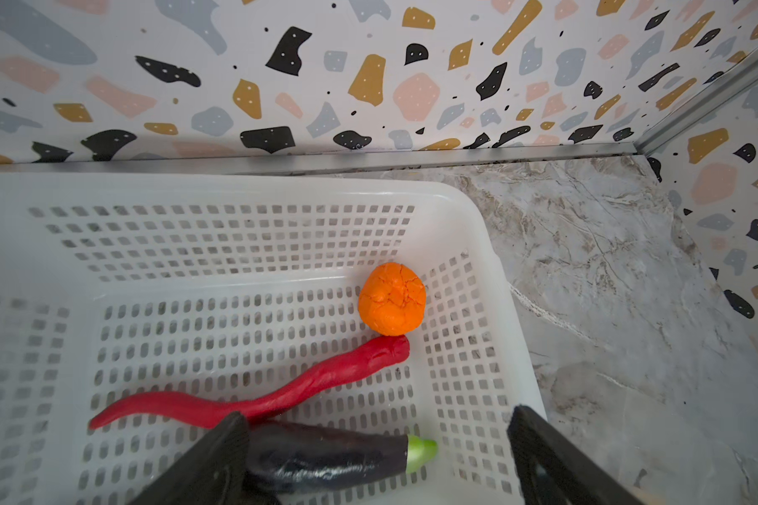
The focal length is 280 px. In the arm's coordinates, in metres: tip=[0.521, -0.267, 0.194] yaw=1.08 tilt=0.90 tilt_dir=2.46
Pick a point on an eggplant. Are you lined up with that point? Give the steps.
Eggplant: pixel (324, 457)
Where the gripper would land if lowered vertically: (329, 410)
Gap right in the picture ≈ -0.006 m
Gap up in the picture ≈ -0.028 m
Picture right, in the arm's axes = (cos(yaw), sin(yaw)) = (cos(1.08), sin(1.08)) = (0.471, 0.882)
Picture up, in the arm's axes = (-sin(yaw), cos(yaw)) = (-0.882, 0.471)
Move = gap right · picture right + gap up · picture up = -0.006 · (0.471, 0.882) + (-0.028) · (-0.882, 0.471) = (0.022, -0.018) m
New position = tip + move = (0.521, -0.267) + (0.022, -0.018) = (0.543, -0.285) m
Distance to move = √(0.022² + (-0.018)²) = 0.028 m
Lined up (within 0.02 m)? 0.028 ≥ 0.02, so no
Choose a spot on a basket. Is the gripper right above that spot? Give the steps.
Basket: pixel (481, 227)
Where the gripper would land if lowered vertically: (329, 410)
Gap right in the picture ≈ 0.101 m
Gap up in the picture ≈ 0.122 m
Picture right, in the arm's axes = (cos(yaw), sin(yaw)) = (cos(1.08), sin(1.08)) = (0.471, 0.882)
Picture up, in the arm's axes = (-sin(yaw), cos(yaw)) = (-0.882, 0.471)
Move = gap right · picture right + gap up · picture up = 0.101 · (0.471, 0.882) + 0.122 · (-0.882, 0.471) = (-0.060, 0.147) m
New position = tip + move = (0.521, -0.267) + (-0.060, 0.147) = (0.461, -0.120) m
Distance to move = √((-0.060)² + 0.147²) = 0.159 m
Lined up (within 0.02 m)? 0.159 ≥ 0.02, so no
